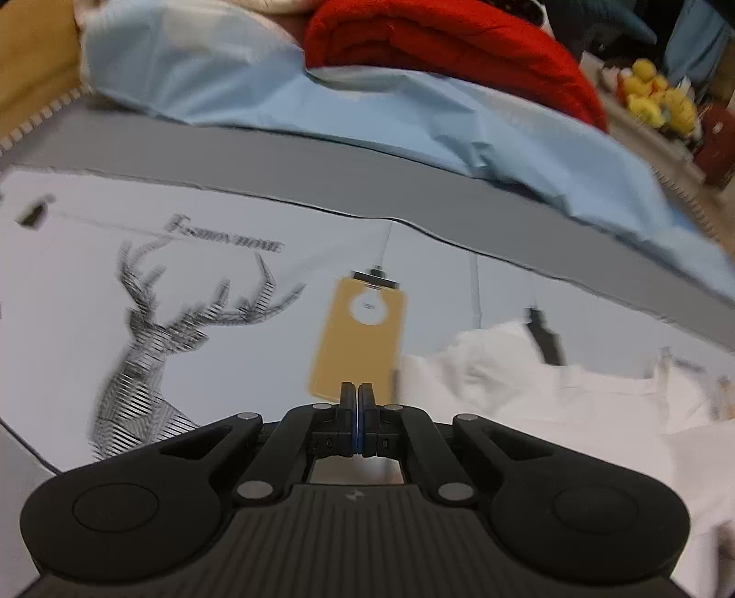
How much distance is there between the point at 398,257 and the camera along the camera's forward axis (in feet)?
1.057

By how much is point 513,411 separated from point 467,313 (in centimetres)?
9.8

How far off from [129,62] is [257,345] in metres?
0.561

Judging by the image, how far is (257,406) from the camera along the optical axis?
0.218m

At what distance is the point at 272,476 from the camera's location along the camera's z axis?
0.064m

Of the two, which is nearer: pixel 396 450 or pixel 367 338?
pixel 396 450

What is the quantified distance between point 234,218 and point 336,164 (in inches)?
6.25

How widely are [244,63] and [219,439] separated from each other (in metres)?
0.540

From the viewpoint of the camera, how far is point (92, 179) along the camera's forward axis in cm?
33.3

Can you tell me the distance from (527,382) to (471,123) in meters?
0.362

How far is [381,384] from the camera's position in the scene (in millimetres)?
244

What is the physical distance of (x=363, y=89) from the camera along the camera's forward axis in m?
0.461

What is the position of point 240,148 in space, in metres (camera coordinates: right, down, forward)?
(-0.158, -0.213, 0.405)

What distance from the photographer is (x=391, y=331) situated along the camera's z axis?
0.272 metres

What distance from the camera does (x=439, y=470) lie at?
0.068m

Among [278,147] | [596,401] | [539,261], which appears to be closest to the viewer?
[596,401]

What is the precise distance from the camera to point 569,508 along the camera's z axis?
4.8 centimetres

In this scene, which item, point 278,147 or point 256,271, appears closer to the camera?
point 256,271

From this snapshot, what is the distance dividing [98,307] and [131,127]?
38.8 centimetres

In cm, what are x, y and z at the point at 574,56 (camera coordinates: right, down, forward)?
(46.5, -53.9, 47.1)

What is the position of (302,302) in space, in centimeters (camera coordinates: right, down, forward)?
(-4.5, -0.4, 27.4)

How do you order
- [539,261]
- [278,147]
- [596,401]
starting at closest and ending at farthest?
[596,401]
[539,261]
[278,147]
